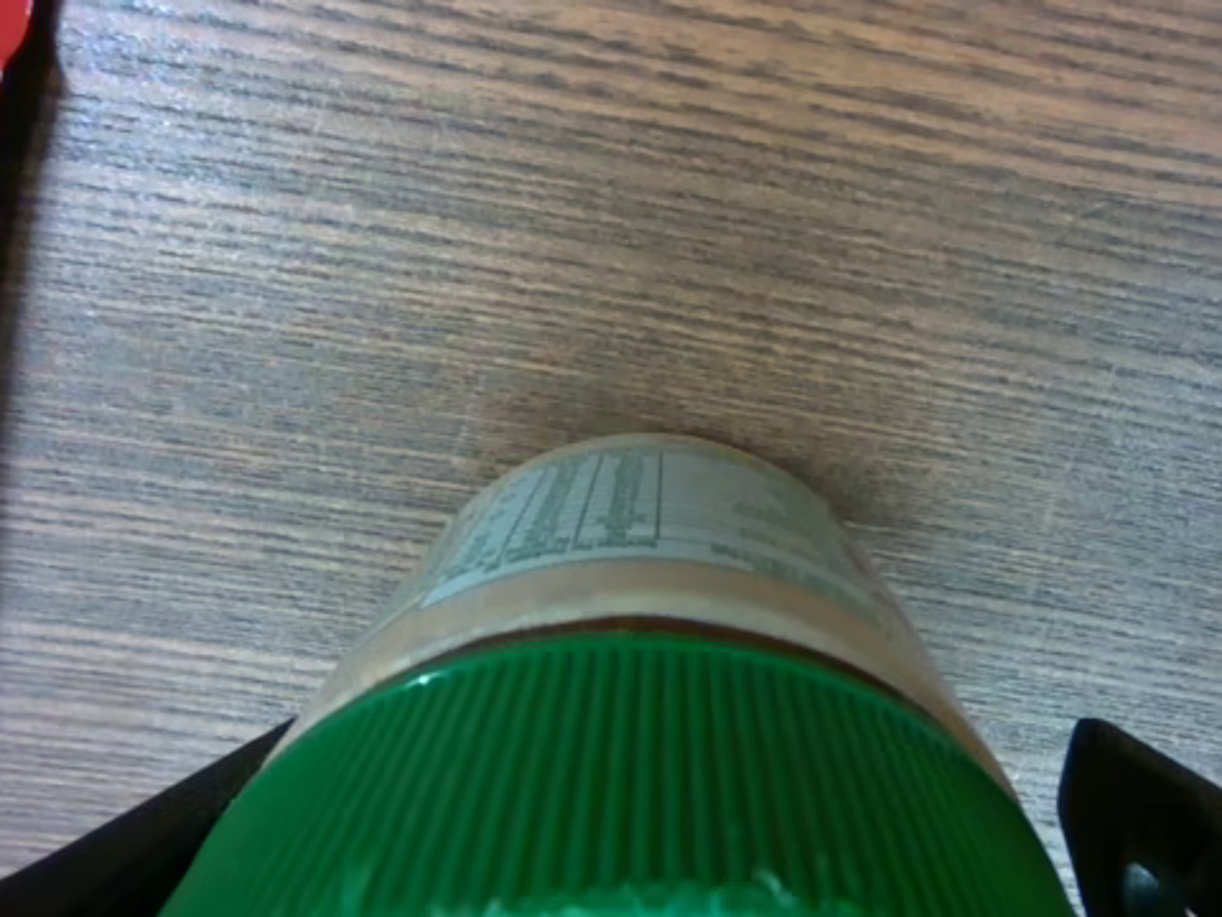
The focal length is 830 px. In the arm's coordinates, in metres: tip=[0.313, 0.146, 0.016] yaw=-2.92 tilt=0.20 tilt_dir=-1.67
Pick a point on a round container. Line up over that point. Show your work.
Round container: pixel (635, 724)
Where the gripper would land: (689, 646)
Error right in the image ≈ -0.005 m
Error up in the image ≈ 0.026 m (as if seen from straight overhead; perspective puts the point's pixel below the landing spot)
Image right, in the arm's axes = (cos(yaw), sin(yaw)) = (cos(-2.92), sin(-2.92)) = (-0.976, -0.220)
Image up, in the arm's axes = (-sin(yaw), cos(yaw)) = (0.220, -0.976)
Move = error right × image right + error up × image up = -0.005 × (-0.976, -0.220) + 0.026 × (0.220, -0.976) = (0.011, -0.024) m
Target = tip + move = (0.313, 0.146) + (0.011, -0.024) = (0.324, 0.122) m
Length of the move = √(0.011² + (-0.024)²) = 0.026 m
Lined up before the move (within 0.02 m)? 0.026 ≥ 0.02, so no
